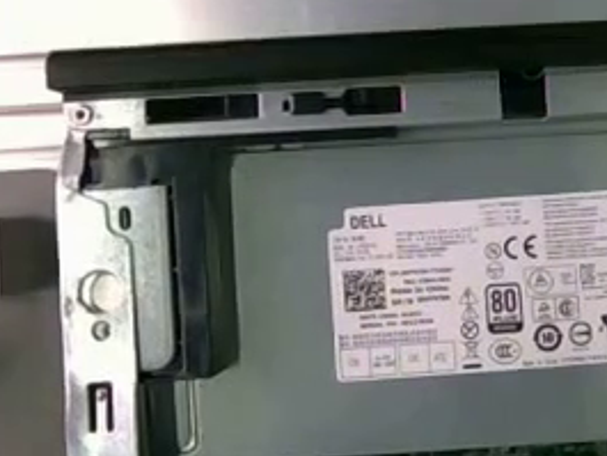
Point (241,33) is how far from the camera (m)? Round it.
0.39 meters
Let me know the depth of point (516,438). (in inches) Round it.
9 inches
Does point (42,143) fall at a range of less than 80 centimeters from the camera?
yes
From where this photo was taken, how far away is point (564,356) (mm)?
219 millimeters
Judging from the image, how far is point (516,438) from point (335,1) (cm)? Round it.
22 centimeters
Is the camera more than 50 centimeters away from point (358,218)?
no
